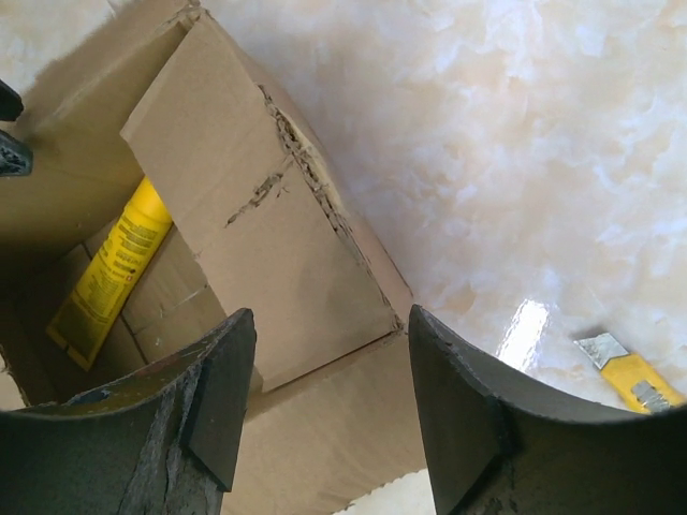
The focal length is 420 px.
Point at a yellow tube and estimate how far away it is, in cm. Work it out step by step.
Location: (79, 327)
Edges: (93, 259), (133, 285)
Apparent size = √((133 − 93)² + (285 − 259)²) = 48 px
True size ≈ 3.2 cm
Depth = focal length × true size / apparent size = 420 × 3.2 / 48 = 28.0 cm
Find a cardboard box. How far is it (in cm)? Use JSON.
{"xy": [265, 238], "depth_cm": 18.7}
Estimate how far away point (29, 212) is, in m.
0.242
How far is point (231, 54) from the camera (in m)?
0.177
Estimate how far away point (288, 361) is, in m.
0.192
